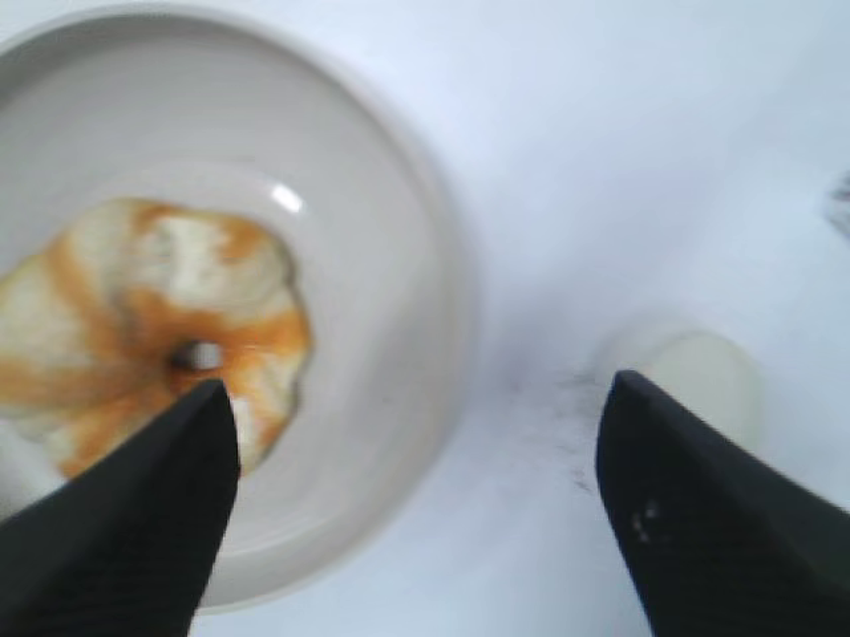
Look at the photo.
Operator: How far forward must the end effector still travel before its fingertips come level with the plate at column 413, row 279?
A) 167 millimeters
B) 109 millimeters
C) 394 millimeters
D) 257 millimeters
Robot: B)
